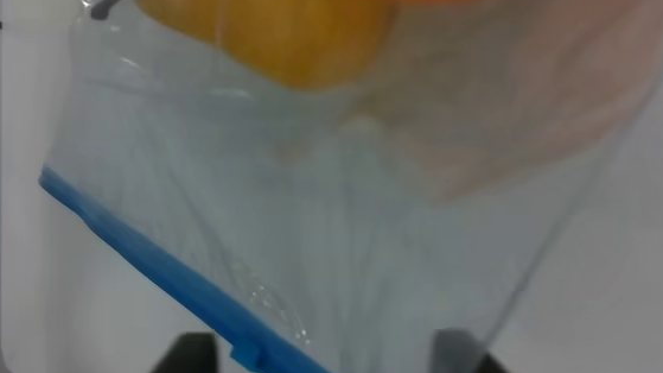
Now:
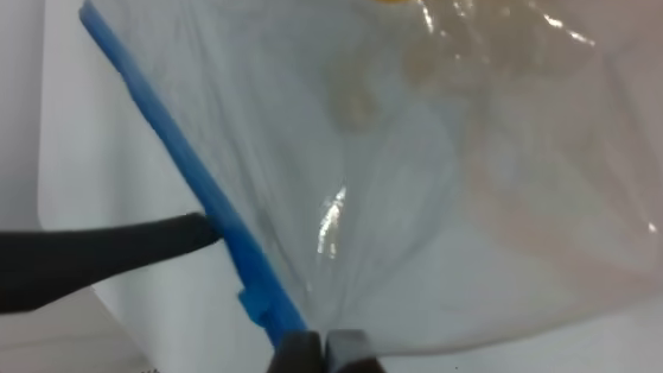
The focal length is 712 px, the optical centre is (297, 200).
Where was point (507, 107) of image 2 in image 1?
[422, 222]
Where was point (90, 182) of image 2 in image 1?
[49, 316]
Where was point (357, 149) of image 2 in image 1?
[296, 268]
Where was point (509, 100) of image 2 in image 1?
[423, 216]
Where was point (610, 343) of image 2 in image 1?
out of view
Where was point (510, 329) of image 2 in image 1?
out of view
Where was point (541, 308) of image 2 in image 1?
out of view
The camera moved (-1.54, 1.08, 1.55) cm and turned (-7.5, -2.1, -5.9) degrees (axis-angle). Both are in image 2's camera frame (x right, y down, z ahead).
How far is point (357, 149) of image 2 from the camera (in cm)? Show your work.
In image 1: (296, 268)
Lens distortion: small
Without the rotation = (296, 268) rotated by (7.5, 2.1, 5.9) degrees = (320, 176)
Disparity in x = 320 − 357 = -37 px
Pixels from centre = 320 − 297 = 23 px
Depth = (focal length × move right − pixels from centre × move ahead) ÷ disparity = (712 × (-1.54) − 23 × 1.55) ÷ (-37) = (-1096.48 − 35.65) ÷ (-37) = -1132.13 ÷ (-37) = 30.6 cm
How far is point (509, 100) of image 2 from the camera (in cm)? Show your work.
In image 1: (423, 216)
Lens distortion: small
Without the rotation = (423, 216) rotated by (7.5, 2.1, 5.9) degrees = (453, 137)
Disparity in x = 453 − 509 = -56 px
Pixels from centre = 453 − 297 = 156 px
Depth = (focal length × move right − pixels from centre × move ahead) ÷ disparity = (712 × (-1.54) − 156 × 1.55) ÷ (-56) = (-1096.48 − 241.8) ÷ (-56) = -1338.28 ÷ (-56) = 23.9 cm
